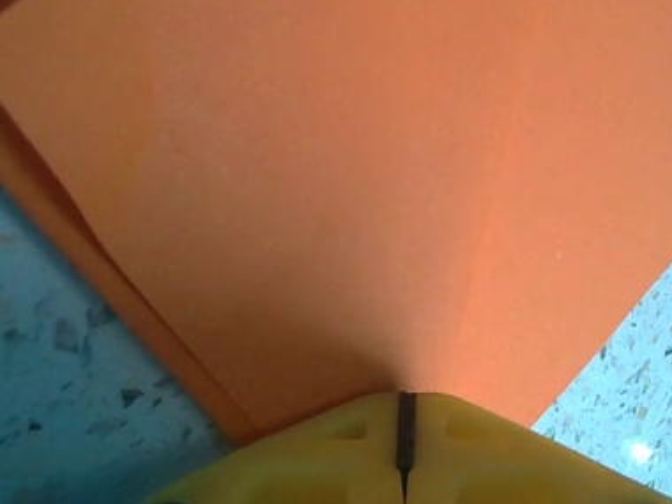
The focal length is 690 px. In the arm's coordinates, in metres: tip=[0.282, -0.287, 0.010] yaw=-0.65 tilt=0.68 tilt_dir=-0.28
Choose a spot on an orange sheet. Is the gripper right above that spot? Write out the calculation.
Orange sheet: pixel (354, 91)
Where the gripper would land: (400, 428)
Offset right in the picture ≈ -0.007 m
Offset up in the picture ≈ 0.047 m
Picture right, in the arm's axes = (cos(yaw), sin(yaw)) = (cos(-0.65), sin(-0.65)) = (0.796, -0.605)
Picture up, in the arm's axes = (-sin(yaw), cos(yaw)) = (0.605, 0.796)
Move = offset right × picture right + offset up × picture up = -0.007 × (0.796, -0.605) + 0.047 × (0.605, 0.796) = (0.023, 0.042) m
Goal = tip + move = (0.282, -0.287) + (0.023, 0.042) = (0.305, -0.245) m
Distance to move = √(0.023² + 0.042²) = 0.048 m
Lined up (within 0.02 m)? 0.048 ≥ 0.02, so no
